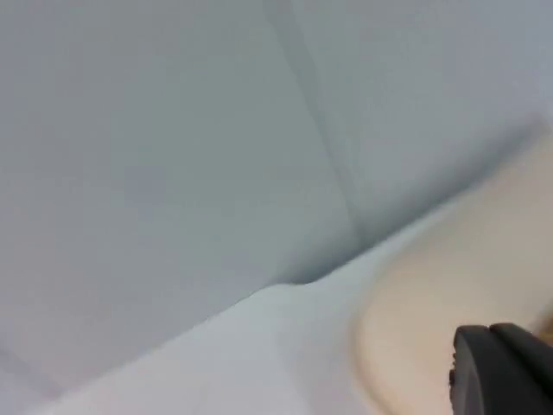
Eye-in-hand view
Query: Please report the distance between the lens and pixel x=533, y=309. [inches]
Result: 19.6 inches.
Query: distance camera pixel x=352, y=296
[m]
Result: 0.581 meters.
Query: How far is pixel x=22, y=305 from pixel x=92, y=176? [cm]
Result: 14.7 centimeters.
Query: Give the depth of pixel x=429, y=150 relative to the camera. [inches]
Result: 24.5 inches.
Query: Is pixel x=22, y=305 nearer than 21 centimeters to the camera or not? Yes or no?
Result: No.
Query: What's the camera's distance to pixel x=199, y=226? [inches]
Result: 20.9 inches.
